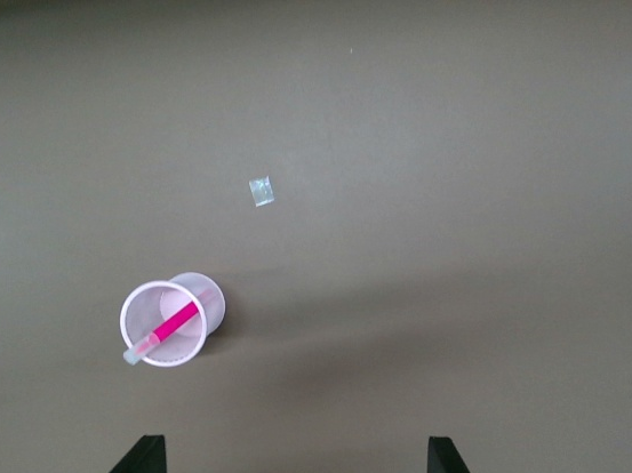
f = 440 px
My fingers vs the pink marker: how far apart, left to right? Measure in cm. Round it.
18 to the left
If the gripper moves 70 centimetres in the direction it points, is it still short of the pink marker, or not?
No.
